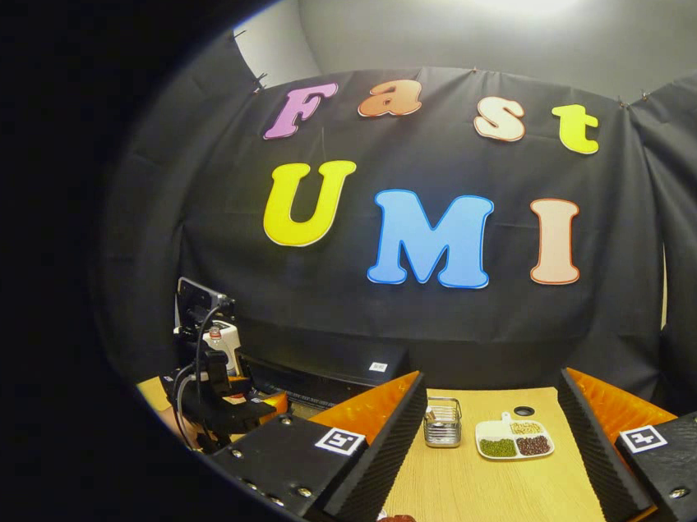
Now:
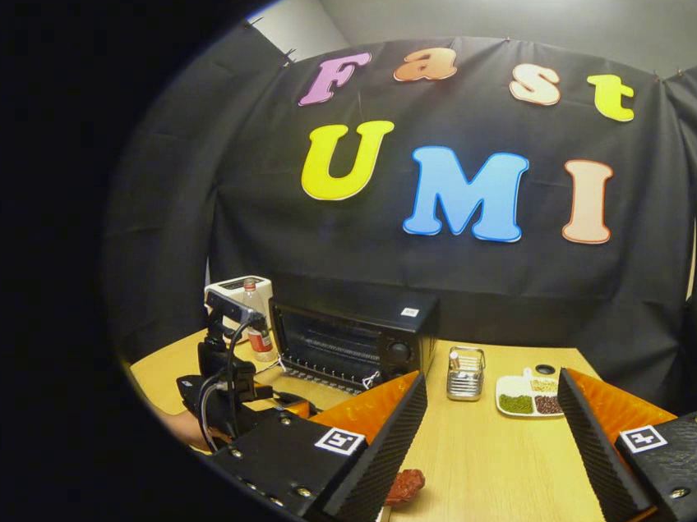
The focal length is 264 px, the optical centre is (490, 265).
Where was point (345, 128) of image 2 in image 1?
[307, 167]
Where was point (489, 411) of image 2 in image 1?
[471, 456]
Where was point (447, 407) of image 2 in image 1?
[428, 454]
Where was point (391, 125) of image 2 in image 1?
[353, 165]
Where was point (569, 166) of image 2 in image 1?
[534, 206]
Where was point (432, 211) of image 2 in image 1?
[397, 259]
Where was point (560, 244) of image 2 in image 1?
[529, 287]
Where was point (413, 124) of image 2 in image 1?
[376, 164]
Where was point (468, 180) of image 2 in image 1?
[432, 226]
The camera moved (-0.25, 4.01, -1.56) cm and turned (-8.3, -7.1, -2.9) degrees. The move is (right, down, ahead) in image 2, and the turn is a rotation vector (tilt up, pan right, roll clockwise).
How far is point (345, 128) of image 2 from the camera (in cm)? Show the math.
Match in image 1: (307, 167)
Lens distortion: too large to triangulate
Depth by eye ~ 68.0 cm
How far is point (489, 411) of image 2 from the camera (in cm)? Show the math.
Match in image 1: (471, 456)
Lens distortion: too large to triangulate
Depth by eye ~ 43.5 cm
